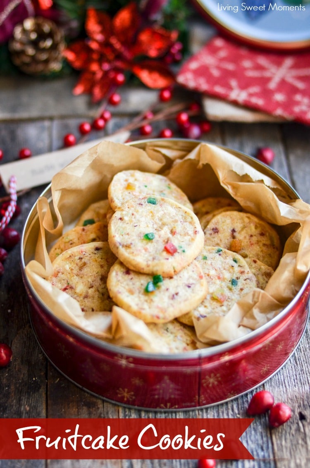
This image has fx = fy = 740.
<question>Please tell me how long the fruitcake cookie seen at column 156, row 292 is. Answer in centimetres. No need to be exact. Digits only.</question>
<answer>6</answer>
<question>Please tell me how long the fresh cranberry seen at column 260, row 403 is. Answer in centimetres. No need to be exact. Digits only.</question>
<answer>2</answer>
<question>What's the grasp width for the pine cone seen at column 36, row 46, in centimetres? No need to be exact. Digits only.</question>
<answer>5</answer>
